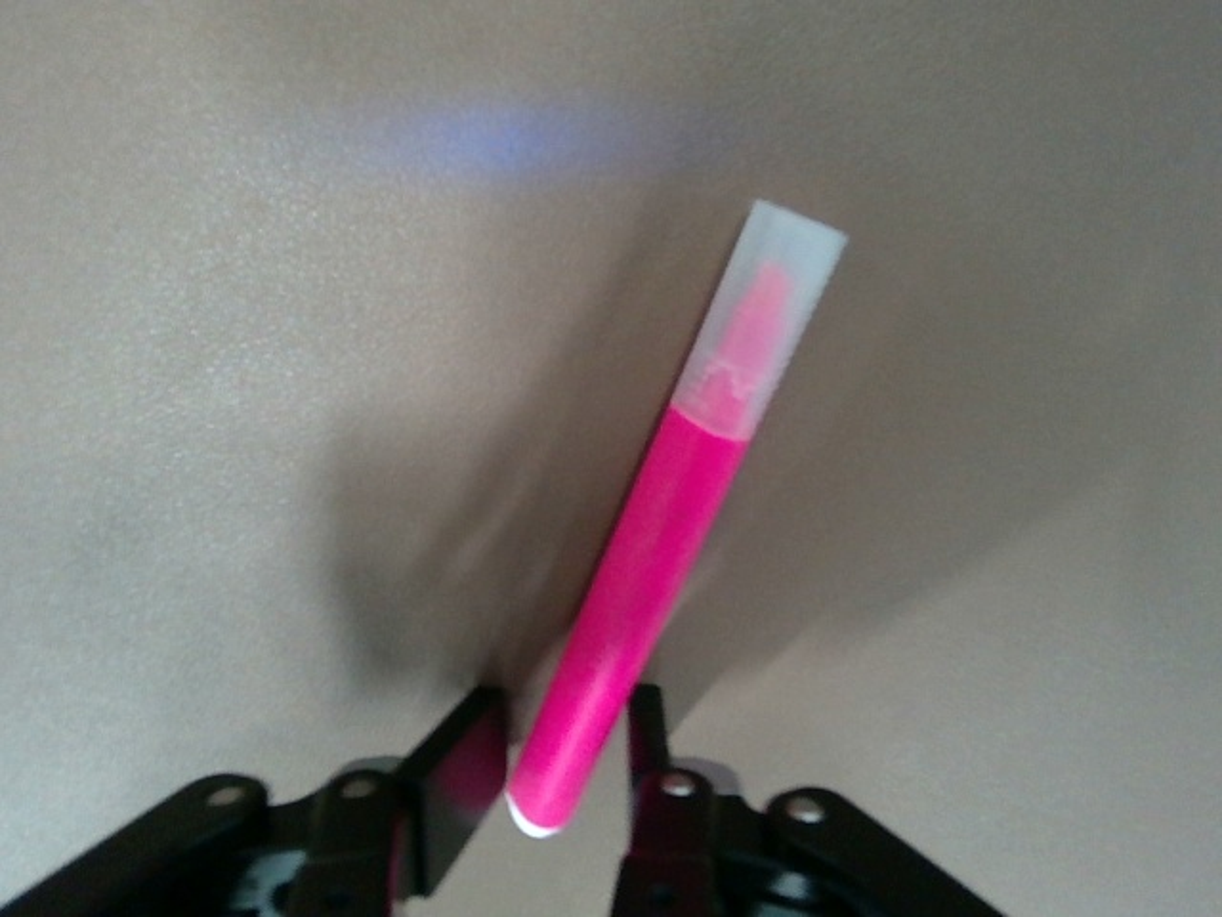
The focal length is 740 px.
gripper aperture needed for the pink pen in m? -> 0.016m or so.
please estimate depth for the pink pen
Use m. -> About 0.131m.
